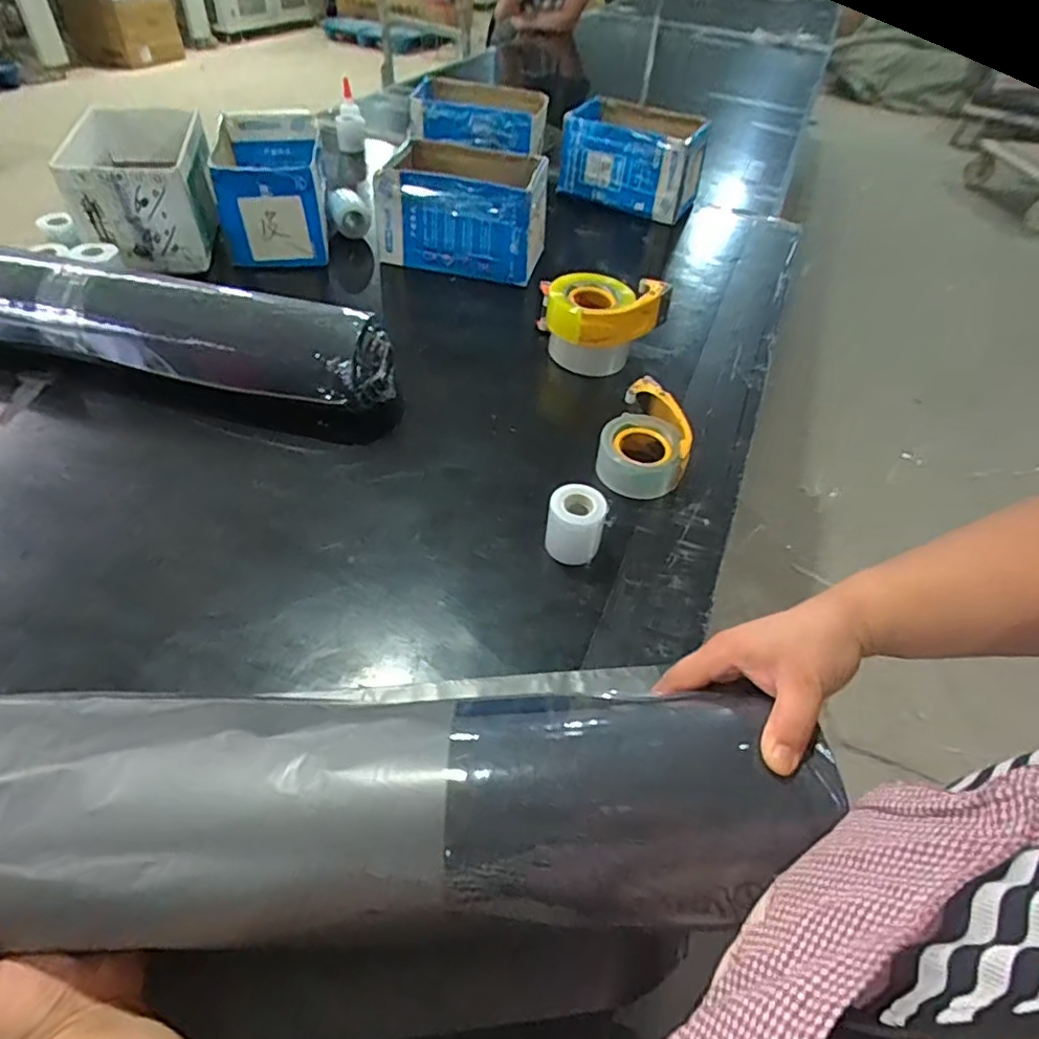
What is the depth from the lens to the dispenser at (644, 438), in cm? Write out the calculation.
Opposite edges: (672, 395), (611, 492)
Actual span parallel to the image plane ≈ 14.4 cm
Apparent span = √((672 − 611)² + (492 − 395)²) = 115 px
Focal length ≈ 620 px
Depth = focal length × actual span ÷ apparent span = 620 × 14.4 ÷ 115 = 77.6 cm
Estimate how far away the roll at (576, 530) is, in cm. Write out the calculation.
Opposite edges: (575, 483), (575, 566)
Actual span parallel to the image plane ≈ 9.0 cm
Apparent span = 566 − 483 = 83 px
Depth = focal length × actual span ÷ apparent span = 620 × 9.0 ÷ 83 = 67.2 cm
